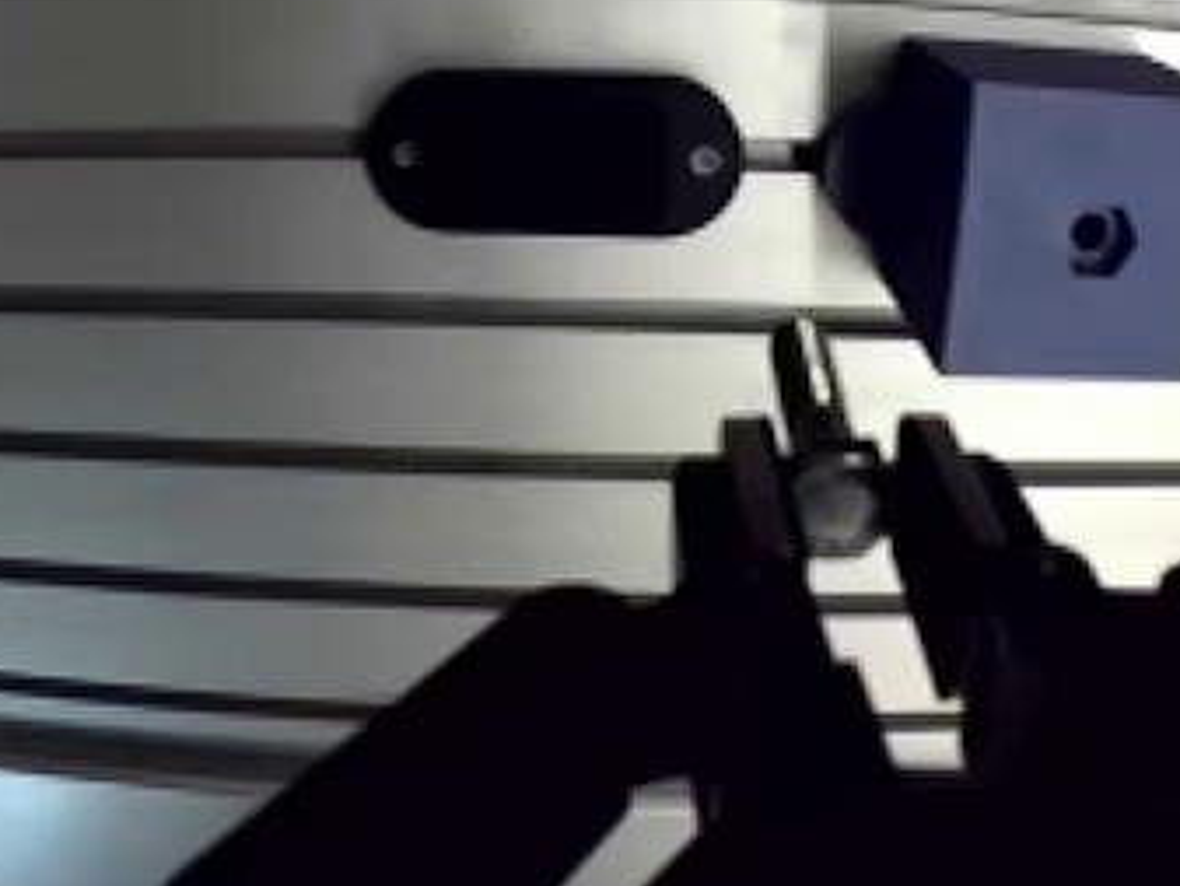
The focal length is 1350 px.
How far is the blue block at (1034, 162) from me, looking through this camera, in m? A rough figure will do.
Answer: Around 0.31m.
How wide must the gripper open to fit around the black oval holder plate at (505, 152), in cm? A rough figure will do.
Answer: I'd say 4cm.
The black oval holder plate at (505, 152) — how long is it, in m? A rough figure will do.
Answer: Roughly 0.10m at its longest.
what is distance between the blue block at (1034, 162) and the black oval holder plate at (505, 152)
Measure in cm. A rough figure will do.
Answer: Somewhere around 14cm.
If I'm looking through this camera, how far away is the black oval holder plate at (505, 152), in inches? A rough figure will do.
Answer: I'd estimate 14in.
